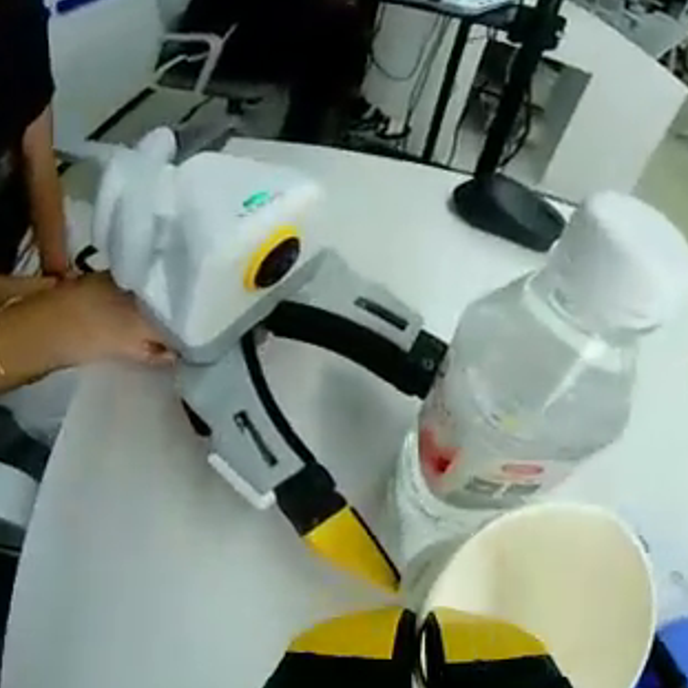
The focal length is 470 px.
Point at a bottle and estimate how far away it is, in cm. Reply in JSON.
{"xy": [532, 394], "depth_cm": 12.3}
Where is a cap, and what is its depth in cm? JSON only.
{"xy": [620, 266], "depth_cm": 9.2}
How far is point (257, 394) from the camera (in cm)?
17.1
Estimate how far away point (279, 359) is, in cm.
26.4
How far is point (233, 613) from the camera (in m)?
0.189
